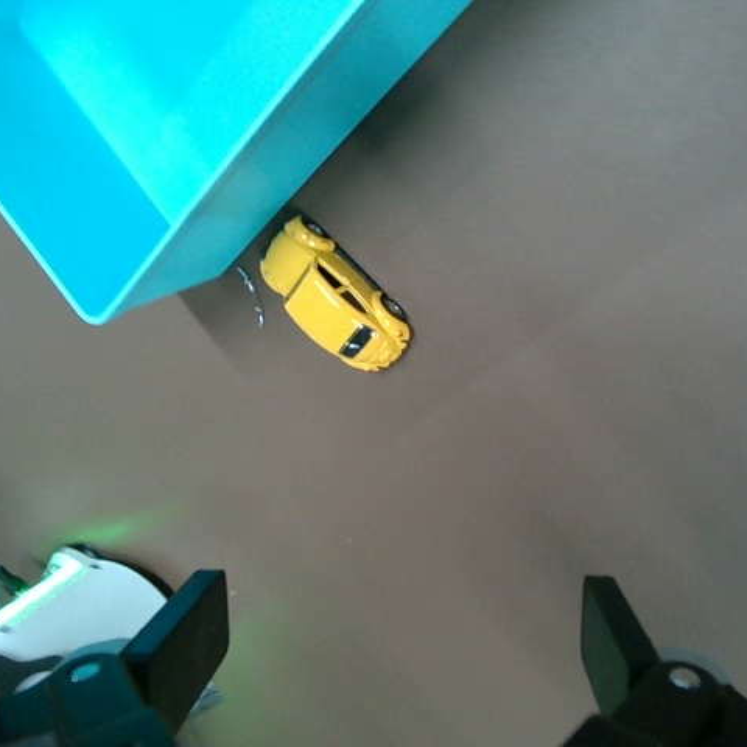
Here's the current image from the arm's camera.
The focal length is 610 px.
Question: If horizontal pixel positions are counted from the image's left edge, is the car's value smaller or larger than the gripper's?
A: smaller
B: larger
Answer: A

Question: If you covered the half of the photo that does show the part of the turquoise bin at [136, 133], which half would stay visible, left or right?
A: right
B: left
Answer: A

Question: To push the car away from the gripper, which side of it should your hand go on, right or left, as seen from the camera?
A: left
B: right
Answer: B

